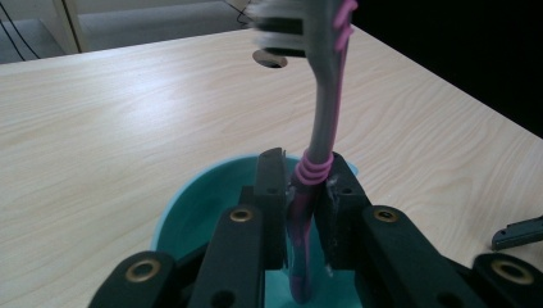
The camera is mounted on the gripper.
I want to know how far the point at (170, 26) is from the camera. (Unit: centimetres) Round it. 174 cm
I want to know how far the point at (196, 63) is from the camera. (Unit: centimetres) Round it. 34 cm
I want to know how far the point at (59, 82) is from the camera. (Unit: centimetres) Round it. 27 cm
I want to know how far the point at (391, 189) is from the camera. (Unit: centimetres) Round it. 27 cm
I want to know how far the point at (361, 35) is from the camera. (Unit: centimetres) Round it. 52 cm
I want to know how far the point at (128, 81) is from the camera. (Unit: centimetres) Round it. 29 cm
